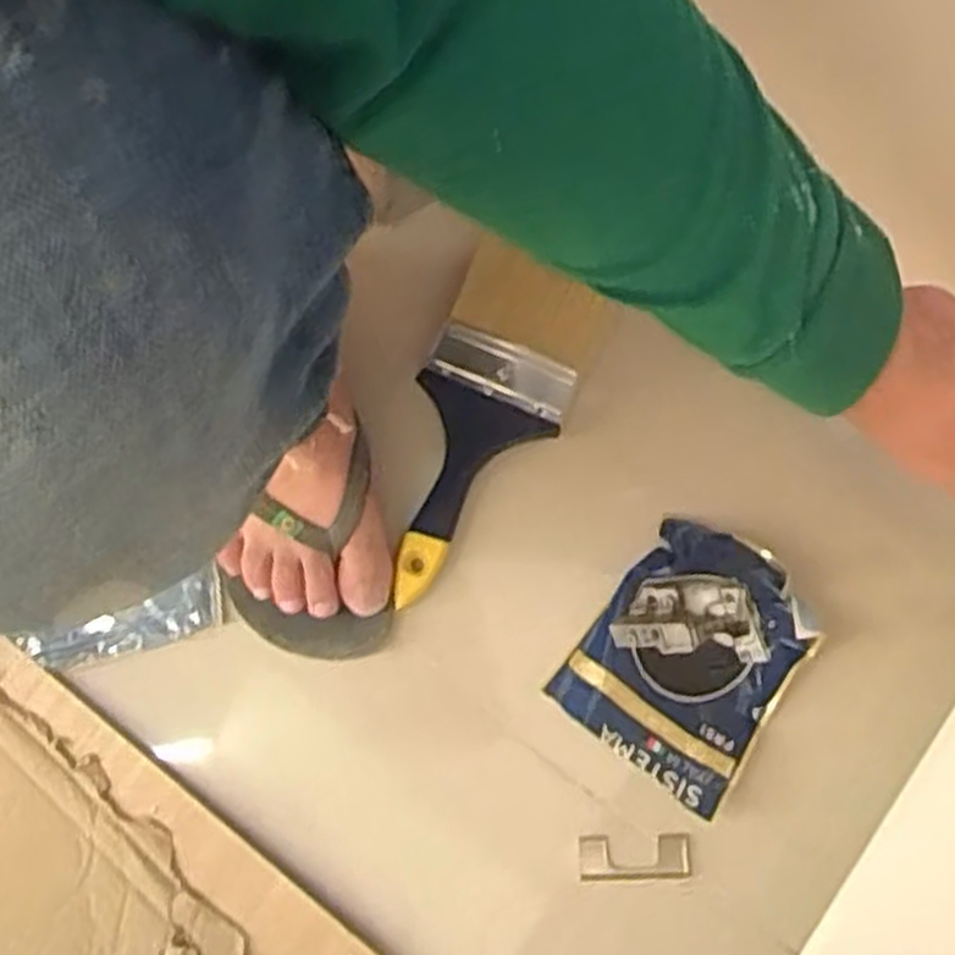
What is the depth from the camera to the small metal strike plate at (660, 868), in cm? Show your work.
Edge pixels: (578, 859), (691, 856)
Physical size across the line of sight ≈ 6.6 cm
Size in the image = √((691 − 578)² + (859 − 856)²) = 113 px
Focal length ≈ 970 px
Distance from the camera = focal length × physical size / size in the image = 970 × 6.6 / 113 = 56.7 cm
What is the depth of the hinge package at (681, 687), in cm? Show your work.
Edge pixels: (771, 553), (625, 759)
Physical size across the line of sight ≈ 15.0 cm
Size in the image = √((771 − 625)² + (759 − 553)²) = 252 px
Distance from the camera = focal length × physical size / size in the image = 970 × 15.0 / 252 = 57.7 cm
